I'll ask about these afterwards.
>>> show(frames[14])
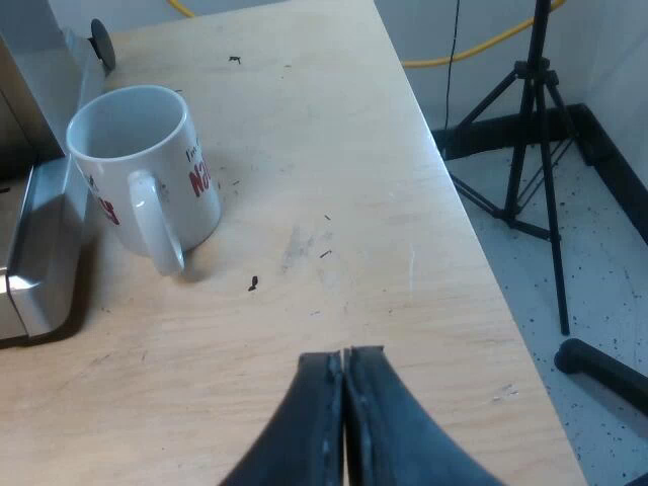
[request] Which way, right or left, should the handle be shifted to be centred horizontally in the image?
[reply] right
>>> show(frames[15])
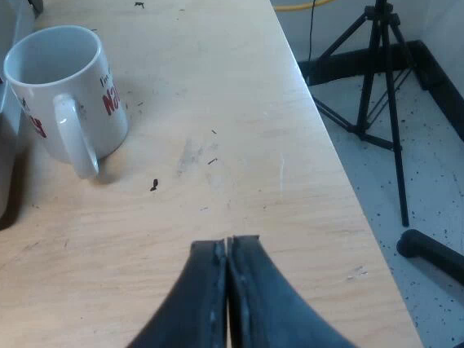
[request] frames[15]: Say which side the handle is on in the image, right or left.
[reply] left
